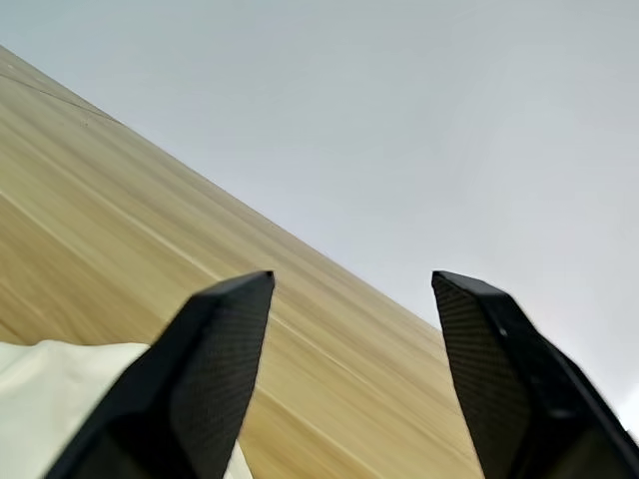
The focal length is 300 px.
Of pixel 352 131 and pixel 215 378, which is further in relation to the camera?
pixel 352 131

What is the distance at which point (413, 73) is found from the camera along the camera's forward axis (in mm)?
470

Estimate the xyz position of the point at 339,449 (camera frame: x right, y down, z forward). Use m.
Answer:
(0.013, 0.159, 0.251)

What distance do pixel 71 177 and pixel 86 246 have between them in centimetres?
13.9

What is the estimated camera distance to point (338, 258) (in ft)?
1.960

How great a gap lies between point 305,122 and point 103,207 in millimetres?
329

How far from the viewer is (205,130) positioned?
1.805 ft

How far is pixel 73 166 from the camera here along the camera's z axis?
14.96 inches

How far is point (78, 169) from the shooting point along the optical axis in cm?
38.1

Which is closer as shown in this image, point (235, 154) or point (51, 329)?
point (51, 329)

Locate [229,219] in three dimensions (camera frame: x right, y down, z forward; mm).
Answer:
(-161, -65, 513)

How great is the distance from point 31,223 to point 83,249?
0.166ft

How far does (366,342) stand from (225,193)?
384 millimetres

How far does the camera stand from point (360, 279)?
605mm

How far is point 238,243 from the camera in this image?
0.463m

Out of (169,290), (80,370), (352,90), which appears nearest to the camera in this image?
(80,370)

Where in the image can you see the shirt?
(60,410)

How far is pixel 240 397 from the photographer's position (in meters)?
0.078
